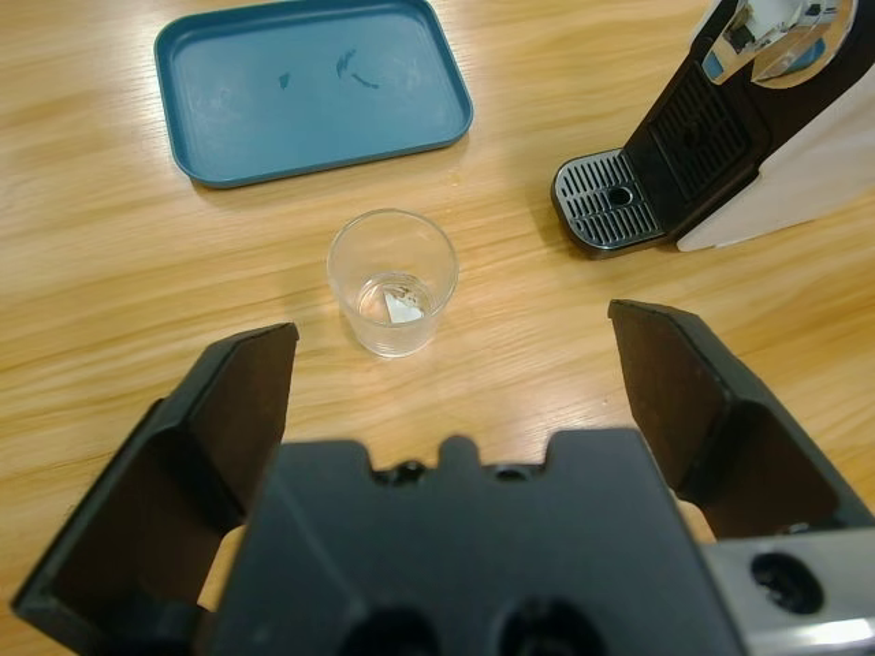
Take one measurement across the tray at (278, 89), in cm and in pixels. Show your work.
Physical size ≈ 24.2 cm
Edge pixels: (164, 110), (452, 56)
Size in pixels = √((452 - 164)² + (110 - 56)²) = 293 px
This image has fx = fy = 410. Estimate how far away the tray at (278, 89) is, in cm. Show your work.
Depth = focal length · physical size / size in pixels = 410 · 24.2 / 293 = 33.9 cm
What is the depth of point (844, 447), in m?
0.323
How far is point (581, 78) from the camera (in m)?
0.384
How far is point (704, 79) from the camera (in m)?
0.247
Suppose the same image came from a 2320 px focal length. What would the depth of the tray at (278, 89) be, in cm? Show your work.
Depth = focal length · physical size / size in pixels = 2320 · 24.2 / 293 = 191.6 cm
